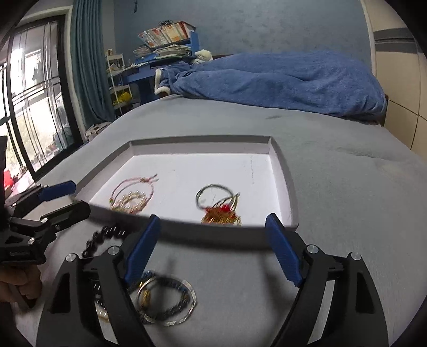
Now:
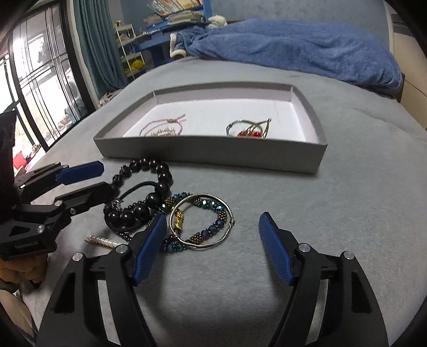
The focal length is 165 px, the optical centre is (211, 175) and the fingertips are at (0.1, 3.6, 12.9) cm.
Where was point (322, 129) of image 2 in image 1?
[296, 201]
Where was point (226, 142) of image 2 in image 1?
[191, 228]
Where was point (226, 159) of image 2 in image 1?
[191, 240]
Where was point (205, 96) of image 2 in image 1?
[181, 150]
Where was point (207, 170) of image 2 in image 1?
[174, 247]
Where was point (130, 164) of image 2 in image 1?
[102, 230]
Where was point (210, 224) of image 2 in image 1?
[174, 304]
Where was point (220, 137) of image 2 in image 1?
[185, 223]
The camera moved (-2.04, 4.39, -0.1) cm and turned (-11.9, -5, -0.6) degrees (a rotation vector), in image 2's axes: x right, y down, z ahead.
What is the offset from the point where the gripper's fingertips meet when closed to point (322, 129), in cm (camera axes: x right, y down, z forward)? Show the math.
Match in image 1: (296, 201)
Lens distortion: too large to triangulate
Estimated depth ≈ 13.5 cm
Right of the camera ≈ 11.3 cm
Down from the camera ≈ -4.7 cm
From the fingertips = (right, down, depth) - fingertips = (11.3, -4.7, 13.5) - (0.1, 3.6, 12.9) = (11.2, -8.3, 0.6) cm
Between the fingers? no
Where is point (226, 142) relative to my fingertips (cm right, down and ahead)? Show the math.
Match in image 1: (191, 228)
Lens distortion: small
Without the rotation = (191, 228) rotated by (11.9, 5, 0.6) degrees = (206, 192)
Disparity in y = 192 - 142 = 50 px
Pixels from centre = 192 - 175 = 17 px
Depth = (focal length * move down - pixels from centre * move ahead) / disparity = (165 * 4.39 - 17 * (-0.1)) / 50 = (724.35 - (-1.7)) / 50 = 726.05 / 50 = 14.5 cm
Right of the camera = (x - centre x) * depth / focal length = (226 - 211) * 14.5 / 165 = 1.3 cm
Down from the camera = (y - centre y) * depth / focal length = (142 - 175) * 14.5 / 165 = -2.9 cm
From the fingertips = (right, down, depth) - fingertips = (1.3, -2.9, 14.5) - (0.1, 3.6, 12.9) = (1.2, -6.5, 1.6) cm
Between the fingers? no
